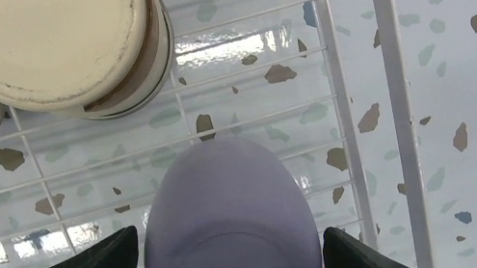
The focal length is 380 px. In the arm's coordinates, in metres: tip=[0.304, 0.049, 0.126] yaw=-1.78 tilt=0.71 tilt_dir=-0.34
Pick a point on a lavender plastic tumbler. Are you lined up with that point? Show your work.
Lavender plastic tumbler: pixel (235, 255)
Going straight down, the gripper lands at: (229, 237)
Error right in the picture ≈ -0.001 m
Error up in the picture ≈ 0.005 m, after correcting for the viewing angle (in raw pixels, the point is below the landing spot)
Picture right, in the arm's axes = (cos(yaw), sin(yaw)) = (cos(-1.78), sin(-1.78)) = (-0.208, -0.978)
Picture up, in the arm's axes = (-sin(yaw), cos(yaw)) = (0.978, -0.208)
Move = error right * picture right + error up * picture up = -0.001 * (-0.208, -0.978) + 0.005 * (0.978, -0.208) = (0.005, 0.000) m
Target = tip + move = (0.304, 0.049) + (0.005, 0.000) = (0.309, 0.049) m
Distance to move = sqrt(0.005^2 + 0.000^2) = 0.005 m
Lined up (within 0.02 m)? 0.005 < 0.02, so yes
